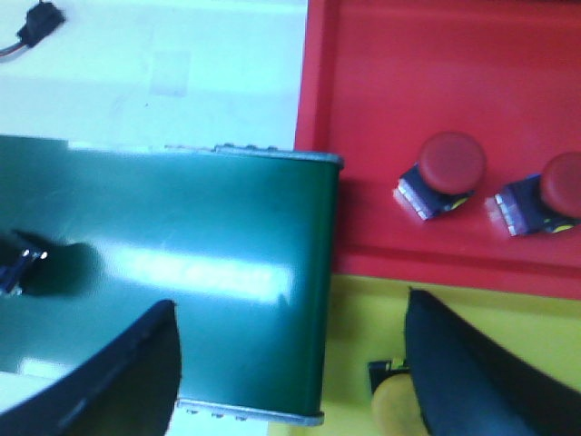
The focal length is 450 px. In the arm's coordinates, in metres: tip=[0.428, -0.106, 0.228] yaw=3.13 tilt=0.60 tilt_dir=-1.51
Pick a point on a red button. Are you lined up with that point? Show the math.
Red button: at (452, 159)
Where the gripper would land, going straight down: (312, 323)
Gap right in the image ~ 0.085 m
Gap up in the image ~ 0.090 m
Image right, in the arm's axes = (cos(yaw), sin(yaw)) = (cos(3.13), sin(3.13)) = (-1.000, 0.012)
Image up, in the arm's axes = (-sin(yaw), cos(yaw)) = (-0.012, -1.000)
Move = gap right * image right + gap up * image up = 0.085 * (-1.000, 0.012) + 0.090 * (-0.012, -1.000) = (-0.086, -0.089) m
New position = tip + move = (0.428, -0.106) + (-0.086, -0.089) = (0.342, -0.195) m
Distance to move = sqrt((-0.086)**2 + (-0.089)**2) = 0.124 m
Lined up (within 0.02 m)? 0.124 >= 0.02, so no
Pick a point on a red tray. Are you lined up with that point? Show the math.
Red tray: at (402, 72)
Where the gripper would land, going straight down: (312, 323)
Gap right in the image ~ 0.077 m
Gap up in the image ~ 0.190 m
Image right, in the arm's axes = (cos(yaw), sin(yaw)) = (cos(3.13), sin(3.13)) = (-1.000, 0.012)
Image up, in the arm's axes = (-sin(yaw), cos(yaw)) = (-0.012, -1.000)
Move = gap right * image right + gap up * image up = 0.077 * (-1.000, 0.012) + 0.190 * (-0.012, -1.000) = (-0.079, -0.189) m
New position = tip + move = (0.428, -0.106) + (-0.079, -0.189) = (0.349, -0.295) m
Distance to move = sqrt((-0.079)**2 + (-0.189)**2) = 0.205 m
Lined up (within 0.02 m)? 0.205 >= 0.02, so no
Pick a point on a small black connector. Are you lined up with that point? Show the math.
Small black connector: at (43, 18)
Where the gripper would land, going straight down: (312, 323)
Gap right in the image ~ -0.216 m
Gap up in the image ~ 0.252 m
Image right, in the arm's axes = (cos(yaw), sin(yaw)) = (cos(3.13), sin(3.13)) = (-1.000, 0.012)
Image up, in the arm's axes = (-sin(yaw), cos(yaw)) = (-0.012, -1.000)
Move = gap right * image right + gap up * image up = -0.216 * (-1.000, 0.012) + 0.252 * (-0.012, -1.000) = (0.213, -0.255) m
New position = tip + move = (0.428, -0.106) + (0.213, -0.255) = (0.641, -0.361) m
Distance to move = sqrt(0.213**2 + (-0.255)**2) = 0.332 m
Lined up (within 0.02 m)? 0.332 >= 0.02, so no
